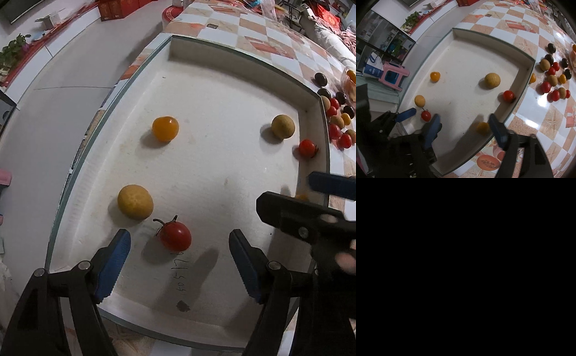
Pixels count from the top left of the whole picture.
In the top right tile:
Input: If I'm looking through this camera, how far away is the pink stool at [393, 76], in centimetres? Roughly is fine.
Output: approximately 101 centimetres
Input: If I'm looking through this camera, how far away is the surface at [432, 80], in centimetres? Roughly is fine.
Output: approximately 20 centimetres
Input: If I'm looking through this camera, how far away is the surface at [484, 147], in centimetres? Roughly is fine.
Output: approximately 13 centimetres
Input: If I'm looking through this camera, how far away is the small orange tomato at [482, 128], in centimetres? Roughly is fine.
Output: approximately 12 centimetres
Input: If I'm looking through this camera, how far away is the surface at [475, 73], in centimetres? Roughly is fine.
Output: approximately 16 centimetres
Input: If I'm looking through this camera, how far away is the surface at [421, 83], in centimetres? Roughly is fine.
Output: approximately 21 centimetres
